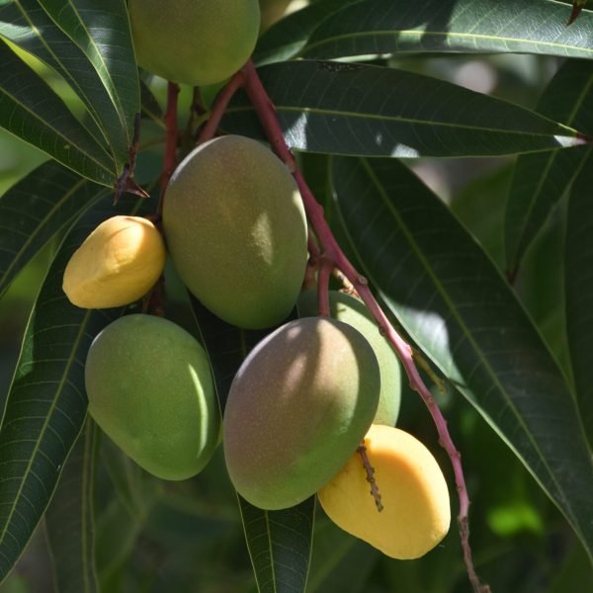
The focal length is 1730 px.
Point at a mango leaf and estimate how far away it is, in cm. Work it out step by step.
Position in the image: (391, 114)
Edges: (237, 96), (575, 134)
Apparent span = √((575 − 237)² + (134 − 96)²) = 340 px
True span ≈ 18.1 cm
Depth = focal length × true span / apparent span = 1730 × 18.1 / 340 = 92.1 cm
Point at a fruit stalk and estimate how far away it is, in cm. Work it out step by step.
Position in the image: (368, 297)
Edges: (245, 64), (486, 590)
Apparent span = √((486 − 245)² + (590 − 64)²) = 579 px
True span ≈ 28.6 cm
Depth = focal length × true span / apparent span = 1730 × 28.6 / 579 = 85.5 cm
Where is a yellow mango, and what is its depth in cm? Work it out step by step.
Position in the image: (397, 493)
Edges: (357, 453), (431, 549)
Apparent span = √((431 − 357)² + (549 − 453)²) = 121 px
True span ≈ 5.6 cm
Depth = focal length × true span / apparent span = 1730 × 5.6 / 121 = 80.1 cm
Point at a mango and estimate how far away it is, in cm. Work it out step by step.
Position in the image: (297, 410)
Edges: (250, 501), (345, 323)
Apparent span = √((345 − 250)² + (501 − 323)²) = 202 px
True span ≈ 9.1 cm
Depth = focal length × true span / apparent span = 1730 × 9.1 / 202 = 77.9 cm
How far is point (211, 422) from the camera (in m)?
0.828
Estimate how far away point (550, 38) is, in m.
0.894
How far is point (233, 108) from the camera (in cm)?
93.8
